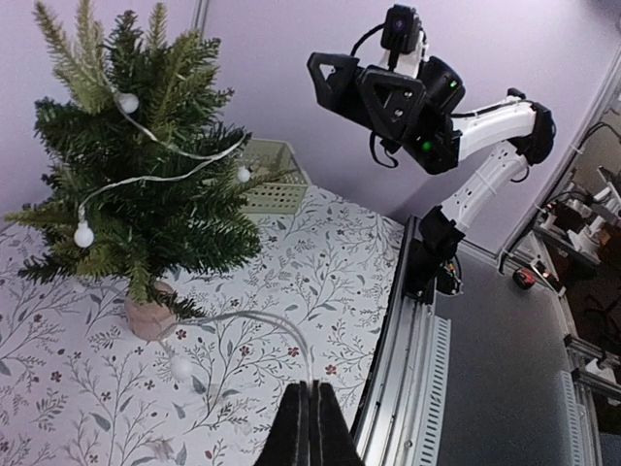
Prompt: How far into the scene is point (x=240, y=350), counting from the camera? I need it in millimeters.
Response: Approx. 451 mm.

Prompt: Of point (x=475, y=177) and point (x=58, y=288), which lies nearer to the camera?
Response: Point (x=58, y=288).

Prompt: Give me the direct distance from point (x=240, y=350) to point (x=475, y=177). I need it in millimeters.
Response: Approx. 513 mm.

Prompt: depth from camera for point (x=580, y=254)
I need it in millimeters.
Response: Approx. 1034 mm.

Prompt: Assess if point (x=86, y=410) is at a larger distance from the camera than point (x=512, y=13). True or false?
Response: False.

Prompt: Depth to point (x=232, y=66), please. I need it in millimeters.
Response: Approx. 830 mm.

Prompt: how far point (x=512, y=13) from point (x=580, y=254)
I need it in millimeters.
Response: Approx. 1022 mm.

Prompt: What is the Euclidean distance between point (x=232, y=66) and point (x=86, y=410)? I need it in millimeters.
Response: Approx. 858 mm.

